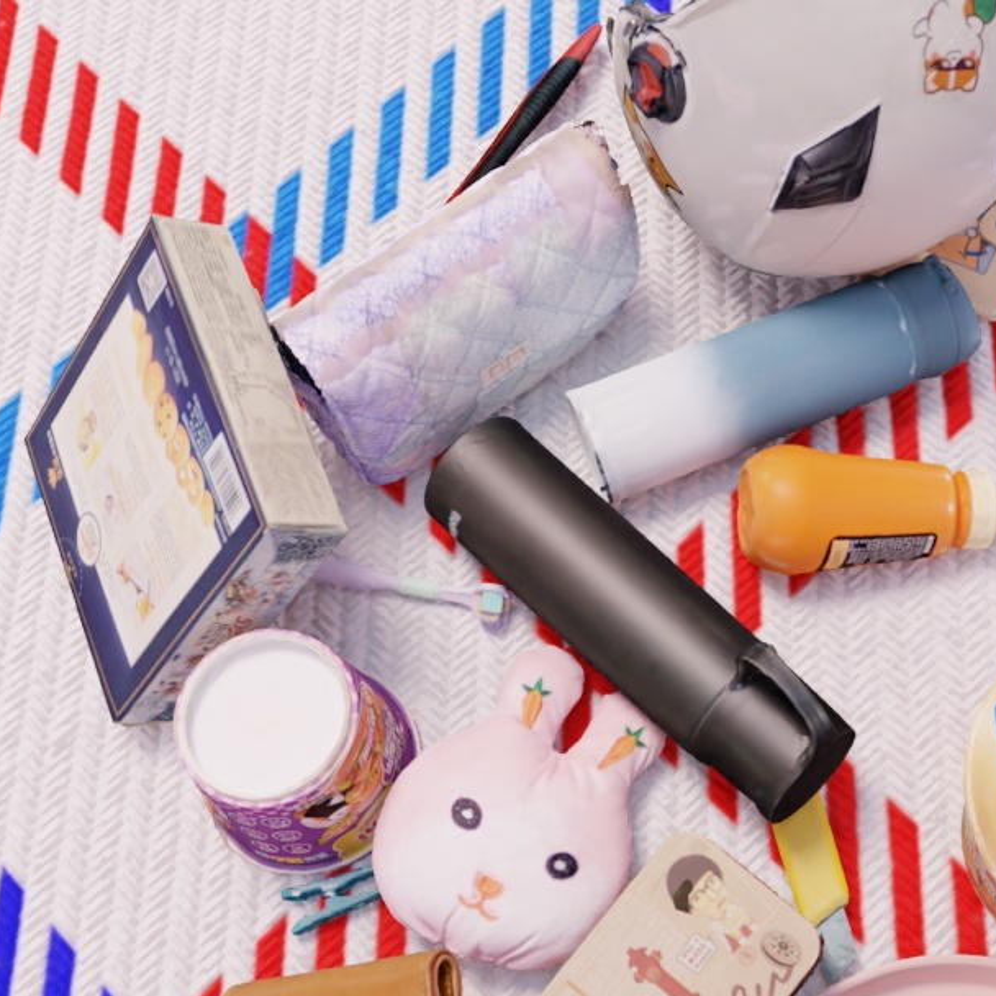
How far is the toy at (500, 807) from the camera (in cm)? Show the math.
Edge pixels: (619, 694), (424, 938)
Real size across the line of sight ≈ 15.1 cm
Apparent size = sqrt((619 - 424)^2 + (938 - 694)^2) = 312 px
Focal length ≈ 1500 px
Depth = focal length * real size / apparent size = 1500 * 15.1 / 312 = 72.6 cm
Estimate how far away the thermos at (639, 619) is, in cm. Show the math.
Edge pixels: (444, 451), (821, 788)
Real size across the line of sight ≈ 24.6 cm
Apparent size = sqrt((821 - 444)^2 + (788 - 451)^2) = 506 px
Depth = focal length * real size / apparent size = 1500 * 24.6 / 506 = 72.9 cm
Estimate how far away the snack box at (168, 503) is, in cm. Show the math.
Edge pixels: (145, 228), (268, 623)
Real size across the line of sight ≈ 20.3 cm
Apparent size = sqrt((268 - 145)^2 + (623 - 228)^2) = 414 px
Depth = focal length * real size / apparent size = 1500 * 20.3 / 414 = 73.6 cm
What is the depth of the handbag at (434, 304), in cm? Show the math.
Edge pixels: (305, 409), (630, 192)
Real size across the line of sight ≈ 20.2 cm
Apparent size = sqrt((630 - 305)^2 + (409 - 192)^2) = 391 px
Depth = focal length * real size / apparent size = 1500 * 20.2 / 391 = 77.5 cm
